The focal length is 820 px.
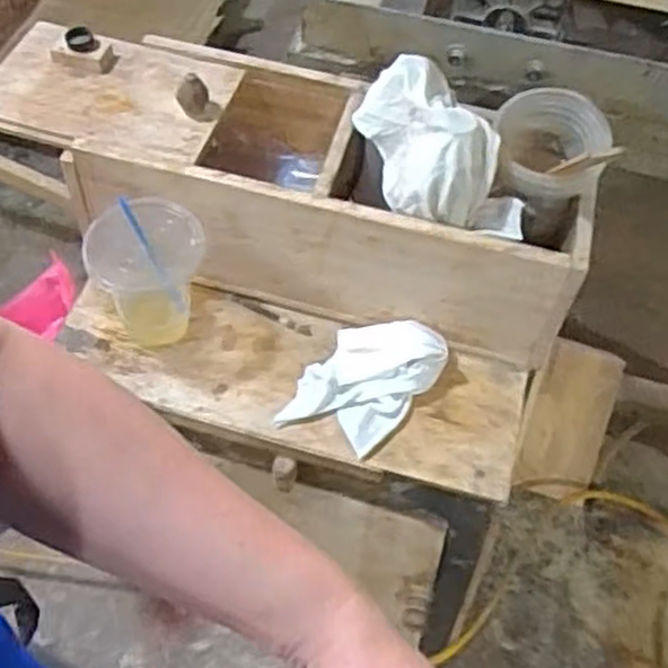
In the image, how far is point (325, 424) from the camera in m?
0.860

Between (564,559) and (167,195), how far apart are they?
0.919m

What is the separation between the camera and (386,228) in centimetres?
78.3

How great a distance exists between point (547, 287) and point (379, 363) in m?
0.190

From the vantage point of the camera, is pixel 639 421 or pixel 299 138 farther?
pixel 639 421

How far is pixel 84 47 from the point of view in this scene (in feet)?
2.785

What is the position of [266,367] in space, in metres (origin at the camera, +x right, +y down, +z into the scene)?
(-0.072, 0.033, 0.901)

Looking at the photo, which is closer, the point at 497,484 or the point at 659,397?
the point at 497,484

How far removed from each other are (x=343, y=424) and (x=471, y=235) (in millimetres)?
239

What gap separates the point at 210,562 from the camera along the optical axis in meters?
0.369

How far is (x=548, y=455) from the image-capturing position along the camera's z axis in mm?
1377

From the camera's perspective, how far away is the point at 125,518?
0.373 meters

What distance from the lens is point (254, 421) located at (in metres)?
0.865

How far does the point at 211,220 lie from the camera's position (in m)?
0.833

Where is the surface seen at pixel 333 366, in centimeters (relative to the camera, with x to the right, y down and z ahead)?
(0.0, 3.1, 87.3)

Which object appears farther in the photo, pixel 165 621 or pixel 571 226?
pixel 165 621

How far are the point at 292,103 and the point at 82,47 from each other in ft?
0.758

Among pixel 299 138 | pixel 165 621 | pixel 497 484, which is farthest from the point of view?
pixel 165 621

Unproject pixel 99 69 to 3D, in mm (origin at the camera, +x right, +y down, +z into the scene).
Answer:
(-253, -286, 862)

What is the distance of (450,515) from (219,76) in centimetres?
52.5

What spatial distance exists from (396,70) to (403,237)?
0.529ft

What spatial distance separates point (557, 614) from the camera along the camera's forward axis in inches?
52.73

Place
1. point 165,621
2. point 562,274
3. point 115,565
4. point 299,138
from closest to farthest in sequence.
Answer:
point 115,565
point 562,274
point 299,138
point 165,621
